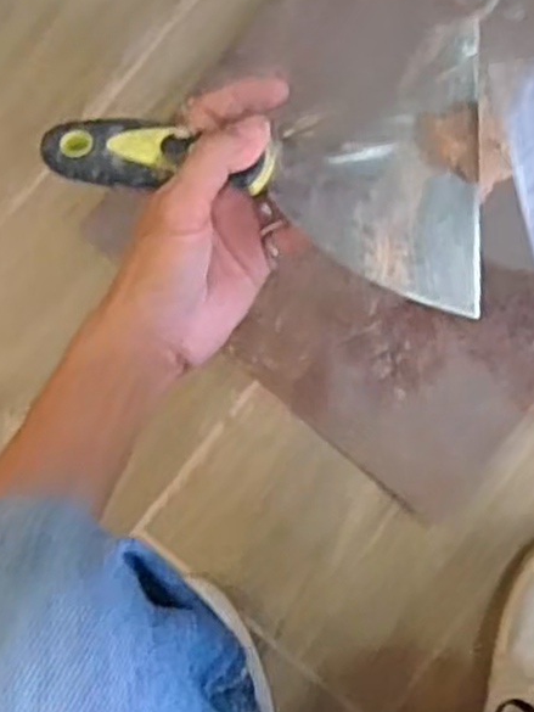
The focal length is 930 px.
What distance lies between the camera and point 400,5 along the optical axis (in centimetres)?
62.9

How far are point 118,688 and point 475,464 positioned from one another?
1.434 ft

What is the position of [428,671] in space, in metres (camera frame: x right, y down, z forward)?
(0.106, 0.205, 0.605)

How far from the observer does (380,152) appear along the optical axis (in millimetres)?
440

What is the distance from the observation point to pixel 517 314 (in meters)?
0.611

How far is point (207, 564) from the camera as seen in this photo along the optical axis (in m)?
0.611

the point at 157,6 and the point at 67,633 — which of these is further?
the point at 157,6

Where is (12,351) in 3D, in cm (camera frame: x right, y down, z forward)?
(-17.1, -0.3, 63.0)

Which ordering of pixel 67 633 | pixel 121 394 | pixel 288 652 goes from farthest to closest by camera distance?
1. pixel 288 652
2. pixel 121 394
3. pixel 67 633

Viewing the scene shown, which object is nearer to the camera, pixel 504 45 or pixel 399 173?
pixel 399 173

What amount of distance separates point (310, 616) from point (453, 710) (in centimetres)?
11.1

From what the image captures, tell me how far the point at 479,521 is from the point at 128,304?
303mm

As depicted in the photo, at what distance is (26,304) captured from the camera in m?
0.631

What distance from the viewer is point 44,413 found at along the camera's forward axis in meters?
0.414

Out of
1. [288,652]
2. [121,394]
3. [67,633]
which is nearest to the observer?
[67,633]

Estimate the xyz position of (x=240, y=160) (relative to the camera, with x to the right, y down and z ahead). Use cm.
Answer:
(-1.2, -9.0, 42.4)

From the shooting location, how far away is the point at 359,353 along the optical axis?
618mm

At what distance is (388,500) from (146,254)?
270 millimetres

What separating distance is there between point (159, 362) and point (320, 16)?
31.7 cm

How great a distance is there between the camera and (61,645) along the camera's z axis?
205 millimetres

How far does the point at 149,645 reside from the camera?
218mm

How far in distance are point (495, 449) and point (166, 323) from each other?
0.910ft

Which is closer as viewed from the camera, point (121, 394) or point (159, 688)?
point (159, 688)
